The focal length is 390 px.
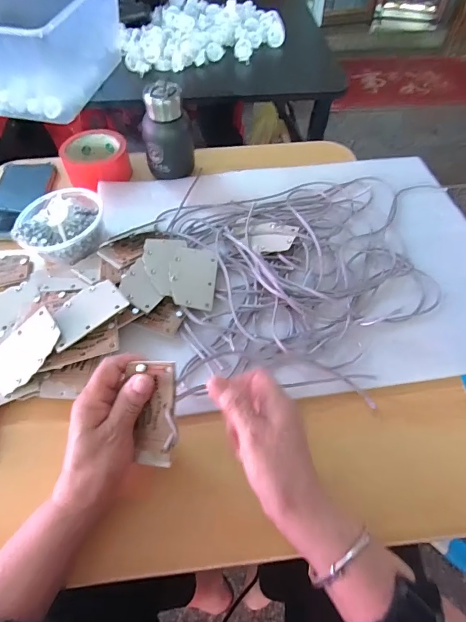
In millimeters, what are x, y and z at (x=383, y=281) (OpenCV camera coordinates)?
(184, -37, 478)

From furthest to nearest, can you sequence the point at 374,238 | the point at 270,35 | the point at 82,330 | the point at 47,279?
the point at 270,35 > the point at 374,238 > the point at 47,279 > the point at 82,330

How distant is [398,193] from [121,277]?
0.414 m

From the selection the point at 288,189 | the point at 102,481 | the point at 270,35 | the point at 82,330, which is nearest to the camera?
the point at 102,481

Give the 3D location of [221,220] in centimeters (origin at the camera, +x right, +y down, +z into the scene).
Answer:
(-1.6, -12.3, 53.3)

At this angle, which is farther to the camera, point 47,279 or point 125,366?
point 47,279

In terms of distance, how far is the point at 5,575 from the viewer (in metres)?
0.276

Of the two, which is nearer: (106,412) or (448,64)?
(106,412)

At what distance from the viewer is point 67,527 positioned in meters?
0.296

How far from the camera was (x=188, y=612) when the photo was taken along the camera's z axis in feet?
2.856

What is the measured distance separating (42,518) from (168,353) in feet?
0.601

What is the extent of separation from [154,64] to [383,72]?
1936mm

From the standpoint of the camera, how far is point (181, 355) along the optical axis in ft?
1.375

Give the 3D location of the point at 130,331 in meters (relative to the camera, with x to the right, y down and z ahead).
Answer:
(-0.111, 0.023, 0.424)

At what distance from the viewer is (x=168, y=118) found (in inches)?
21.58

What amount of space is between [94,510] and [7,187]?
20.14 inches

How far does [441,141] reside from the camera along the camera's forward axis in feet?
6.607

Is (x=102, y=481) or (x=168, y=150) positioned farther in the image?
(x=168, y=150)

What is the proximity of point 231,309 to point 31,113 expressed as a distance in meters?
0.513

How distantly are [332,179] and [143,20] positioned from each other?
0.566 m

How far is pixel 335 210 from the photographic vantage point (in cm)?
54.4

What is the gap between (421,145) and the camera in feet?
6.456

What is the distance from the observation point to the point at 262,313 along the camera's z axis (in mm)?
453
